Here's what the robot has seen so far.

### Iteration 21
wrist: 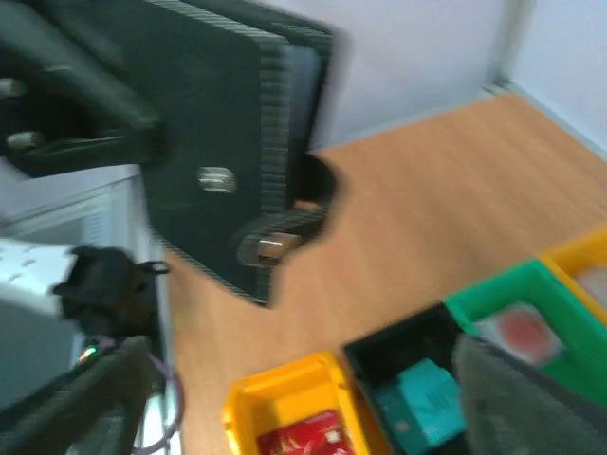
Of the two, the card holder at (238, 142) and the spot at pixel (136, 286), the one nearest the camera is the card holder at (238, 142).
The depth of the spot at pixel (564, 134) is 0.624 m.
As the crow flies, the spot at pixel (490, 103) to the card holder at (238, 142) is 0.730 m.
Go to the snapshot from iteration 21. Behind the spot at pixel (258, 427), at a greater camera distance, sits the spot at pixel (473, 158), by 0.208 m.
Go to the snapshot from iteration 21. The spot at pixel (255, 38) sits 0.086 m from the camera.

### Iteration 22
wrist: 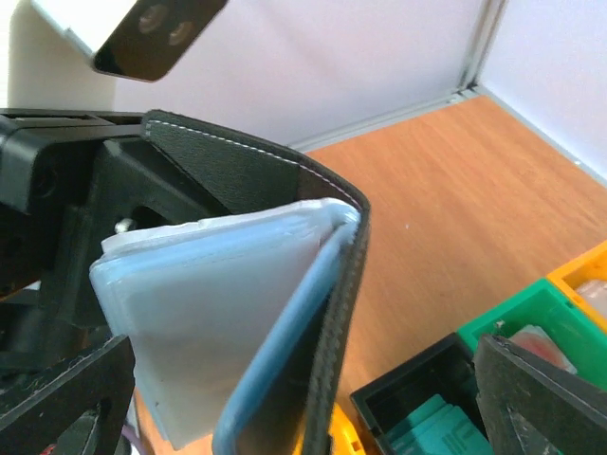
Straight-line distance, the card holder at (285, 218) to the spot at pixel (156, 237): 0.032 m.
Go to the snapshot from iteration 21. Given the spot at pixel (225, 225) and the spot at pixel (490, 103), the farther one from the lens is the spot at pixel (490, 103).

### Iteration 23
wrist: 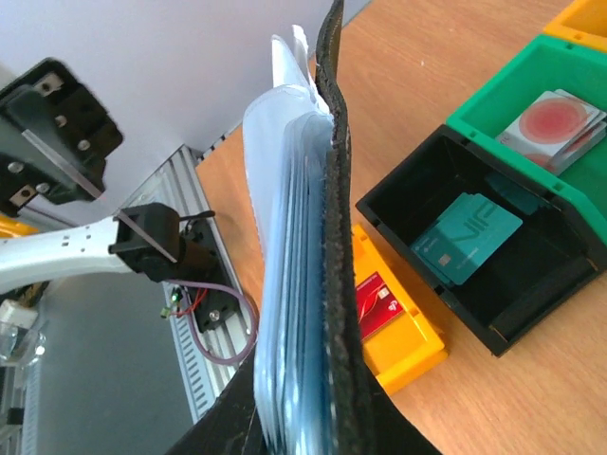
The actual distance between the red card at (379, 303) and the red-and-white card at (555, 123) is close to 0.244 m.

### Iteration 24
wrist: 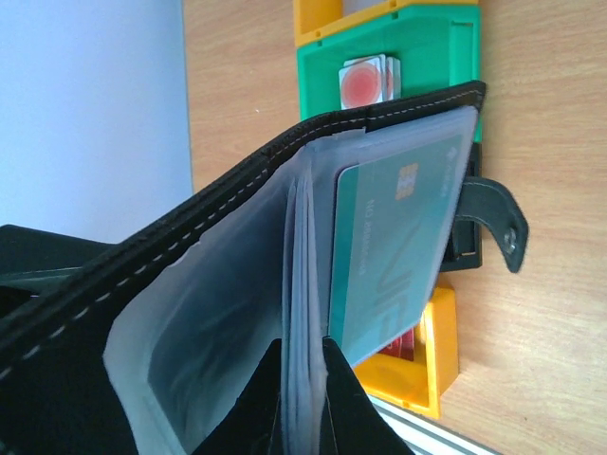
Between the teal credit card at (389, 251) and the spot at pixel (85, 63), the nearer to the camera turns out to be the teal credit card at (389, 251).
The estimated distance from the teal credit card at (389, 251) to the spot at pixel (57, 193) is 0.689 m.
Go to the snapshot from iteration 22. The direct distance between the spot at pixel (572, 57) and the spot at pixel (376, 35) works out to 0.302 m.
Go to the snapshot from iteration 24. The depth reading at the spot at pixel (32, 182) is 0.611 m.
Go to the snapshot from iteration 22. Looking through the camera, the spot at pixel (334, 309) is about 0.081 m away.
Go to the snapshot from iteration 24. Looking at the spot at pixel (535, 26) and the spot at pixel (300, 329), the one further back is the spot at pixel (535, 26).
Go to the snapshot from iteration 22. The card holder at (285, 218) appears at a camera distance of 0.096 m.
